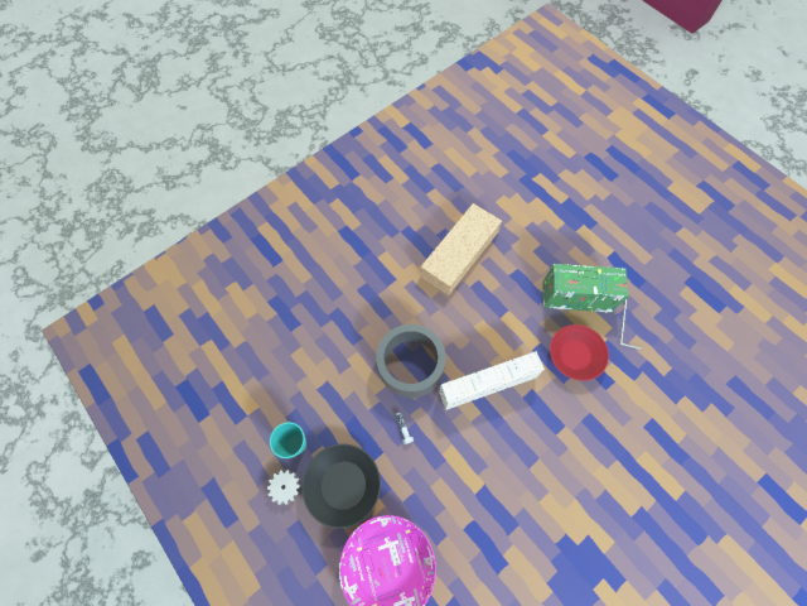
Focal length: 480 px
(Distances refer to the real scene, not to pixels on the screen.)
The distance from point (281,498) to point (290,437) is 8.0 cm.
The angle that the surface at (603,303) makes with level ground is 90 deg.
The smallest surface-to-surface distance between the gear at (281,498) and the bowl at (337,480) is 1.2 cm.
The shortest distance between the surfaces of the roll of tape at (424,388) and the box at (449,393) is 0.9 cm.
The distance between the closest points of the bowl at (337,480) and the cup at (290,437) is 1.7 cm.
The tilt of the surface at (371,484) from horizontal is 45 deg.
